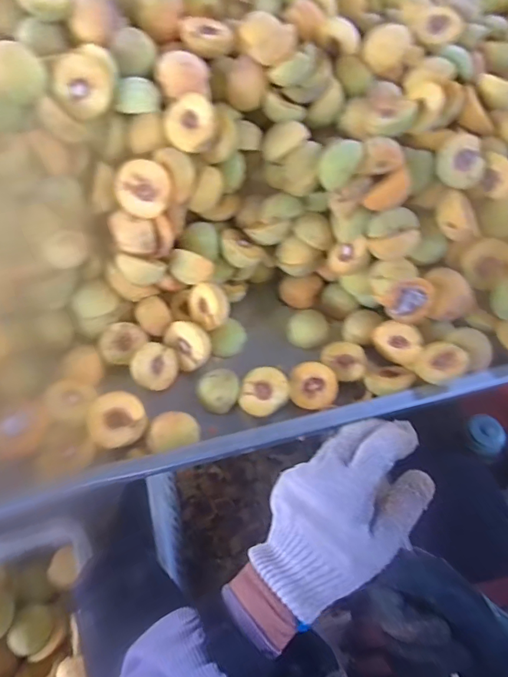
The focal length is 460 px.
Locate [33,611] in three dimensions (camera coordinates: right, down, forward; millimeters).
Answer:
(-317, 394, 655)

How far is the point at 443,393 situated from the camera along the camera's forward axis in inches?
23.19

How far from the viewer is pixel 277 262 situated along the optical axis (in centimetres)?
69.1

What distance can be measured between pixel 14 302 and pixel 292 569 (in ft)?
1.648

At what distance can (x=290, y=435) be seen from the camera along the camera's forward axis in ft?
1.834

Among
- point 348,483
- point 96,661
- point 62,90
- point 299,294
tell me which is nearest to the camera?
point 348,483

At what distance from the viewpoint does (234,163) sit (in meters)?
0.631

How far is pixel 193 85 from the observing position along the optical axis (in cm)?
59.1

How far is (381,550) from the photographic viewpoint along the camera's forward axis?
30.2 cm

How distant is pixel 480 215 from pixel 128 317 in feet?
1.714

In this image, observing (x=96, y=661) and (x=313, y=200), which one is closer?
(x=96, y=661)

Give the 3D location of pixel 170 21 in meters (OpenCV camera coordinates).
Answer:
(-0.114, -0.430, 0.618)

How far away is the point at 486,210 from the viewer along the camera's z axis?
0.646m

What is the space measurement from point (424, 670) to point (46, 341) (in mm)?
567

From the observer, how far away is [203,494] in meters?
0.928

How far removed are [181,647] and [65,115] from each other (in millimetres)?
576

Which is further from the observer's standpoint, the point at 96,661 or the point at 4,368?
the point at 4,368

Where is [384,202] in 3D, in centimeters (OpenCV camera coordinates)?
(17.8, -18.6, 62.0)

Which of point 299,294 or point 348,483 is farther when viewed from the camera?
point 299,294

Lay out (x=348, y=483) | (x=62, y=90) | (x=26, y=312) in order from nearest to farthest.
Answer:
(x=348, y=483)
(x=62, y=90)
(x=26, y=312)

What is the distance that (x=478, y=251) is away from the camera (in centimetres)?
62.9

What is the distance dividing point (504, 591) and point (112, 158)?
2.300ft

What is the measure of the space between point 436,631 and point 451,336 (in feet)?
1.384
